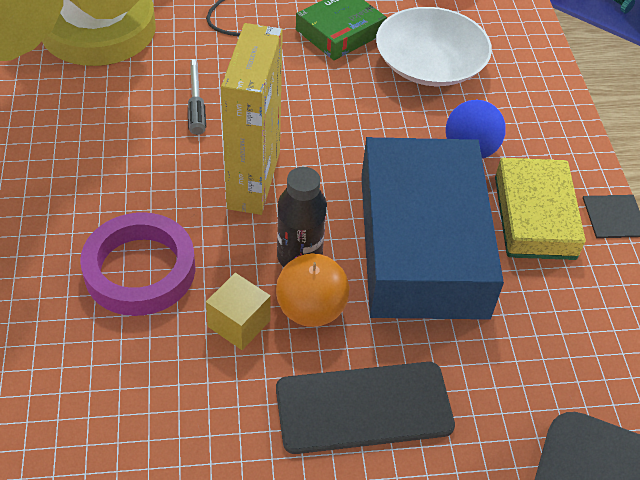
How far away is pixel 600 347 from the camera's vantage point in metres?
0.850

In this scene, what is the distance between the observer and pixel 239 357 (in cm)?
82.4

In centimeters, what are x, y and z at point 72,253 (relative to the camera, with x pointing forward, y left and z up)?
(88.8, 24.4, -1.3)

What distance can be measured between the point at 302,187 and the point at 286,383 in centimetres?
17.5

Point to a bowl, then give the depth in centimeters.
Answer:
[433, 45], 110.7 centimeters

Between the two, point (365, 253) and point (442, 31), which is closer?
point (365, 253)

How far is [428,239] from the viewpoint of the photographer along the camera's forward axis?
2.763 ft

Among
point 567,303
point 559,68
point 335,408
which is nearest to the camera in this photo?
point 335,408

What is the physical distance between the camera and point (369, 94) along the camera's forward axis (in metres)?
1.053

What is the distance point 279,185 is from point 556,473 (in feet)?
1.324

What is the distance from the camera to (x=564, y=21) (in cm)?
217.3

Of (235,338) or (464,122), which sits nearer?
(235,338)

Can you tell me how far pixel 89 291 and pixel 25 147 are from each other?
0.705ft

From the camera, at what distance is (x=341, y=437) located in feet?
2.528

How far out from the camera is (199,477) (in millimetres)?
751

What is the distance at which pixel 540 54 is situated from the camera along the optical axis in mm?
1113

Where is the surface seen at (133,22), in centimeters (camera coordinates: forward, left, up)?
(105.8, 21.9, 25.5)

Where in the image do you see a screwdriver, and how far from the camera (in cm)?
(196, 104), 100.1 cm

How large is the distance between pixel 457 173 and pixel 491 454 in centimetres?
27.8
